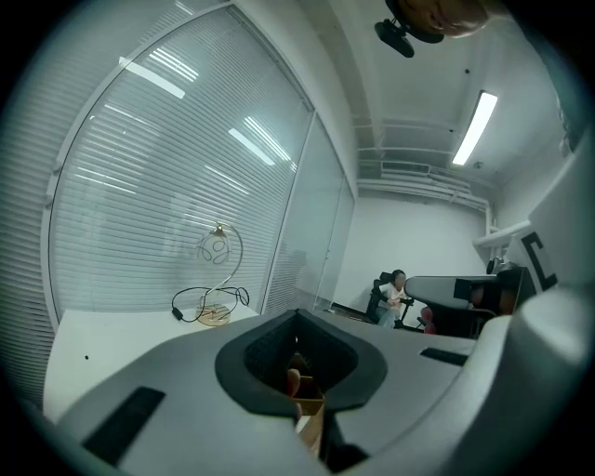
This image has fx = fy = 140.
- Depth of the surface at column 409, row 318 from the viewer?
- Somewhere near 2.069 m.
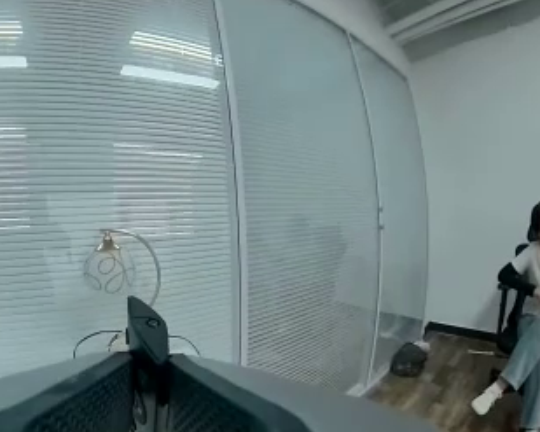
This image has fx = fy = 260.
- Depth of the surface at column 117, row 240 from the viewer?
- Somewhere near 0.678 m.
